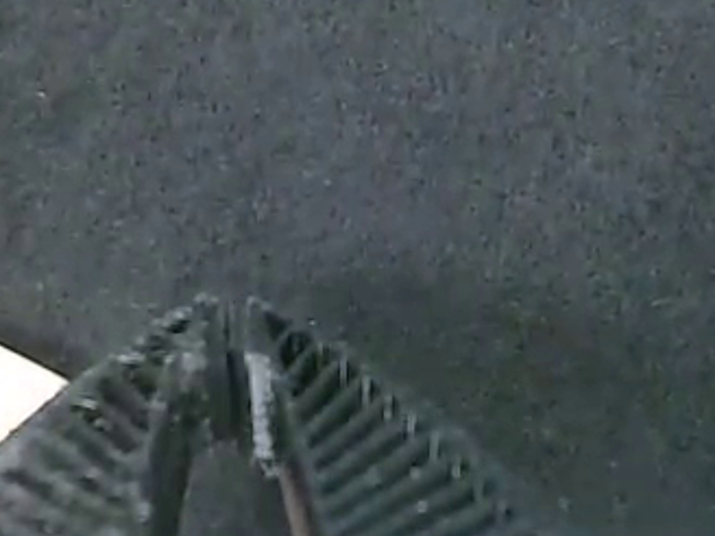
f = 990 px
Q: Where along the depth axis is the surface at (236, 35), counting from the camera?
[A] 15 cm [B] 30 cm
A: [A]
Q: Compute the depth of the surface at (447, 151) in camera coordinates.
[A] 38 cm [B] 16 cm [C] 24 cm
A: [B]
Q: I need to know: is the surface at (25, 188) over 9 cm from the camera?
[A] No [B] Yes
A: [B]
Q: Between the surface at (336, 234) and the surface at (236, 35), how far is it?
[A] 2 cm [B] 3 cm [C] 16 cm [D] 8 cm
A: [B]
